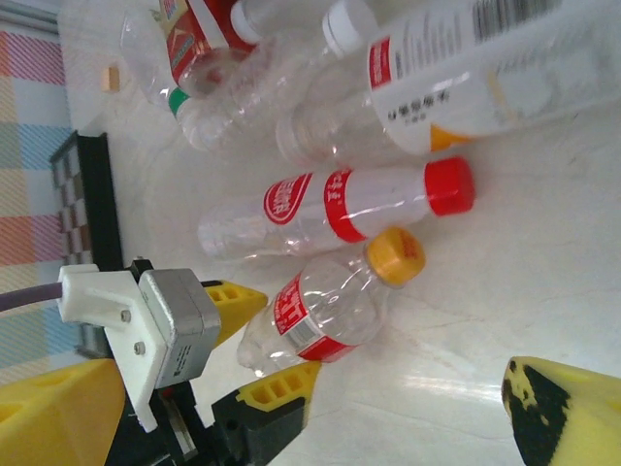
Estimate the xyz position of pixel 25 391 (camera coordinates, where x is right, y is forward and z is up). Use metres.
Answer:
(-0.055, 0.073, -0.031)

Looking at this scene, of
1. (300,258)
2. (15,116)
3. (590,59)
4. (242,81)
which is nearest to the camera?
(590,59)

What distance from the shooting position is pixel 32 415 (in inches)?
2.57

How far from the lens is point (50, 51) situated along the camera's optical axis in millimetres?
757

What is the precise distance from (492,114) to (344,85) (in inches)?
3.33

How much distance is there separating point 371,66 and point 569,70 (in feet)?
0.249

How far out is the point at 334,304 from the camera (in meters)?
0.217

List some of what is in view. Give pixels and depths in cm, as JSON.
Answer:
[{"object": "red-capped bottle", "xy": [340, 209], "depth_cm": 22.0}]

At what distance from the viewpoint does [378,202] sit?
0.685ft

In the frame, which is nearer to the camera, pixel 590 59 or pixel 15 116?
pixel 590 59

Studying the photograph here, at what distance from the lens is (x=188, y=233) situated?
17.16 inches

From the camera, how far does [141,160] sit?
0.507m

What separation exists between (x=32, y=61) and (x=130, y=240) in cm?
47.0

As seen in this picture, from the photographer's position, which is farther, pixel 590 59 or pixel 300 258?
pixel 300 258

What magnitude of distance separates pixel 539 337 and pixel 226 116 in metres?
0.247

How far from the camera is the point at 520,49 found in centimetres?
12.8

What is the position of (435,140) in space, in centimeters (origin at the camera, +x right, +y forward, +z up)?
(5.8, 17.0, 4.2)

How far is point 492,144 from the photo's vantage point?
20.0 cm
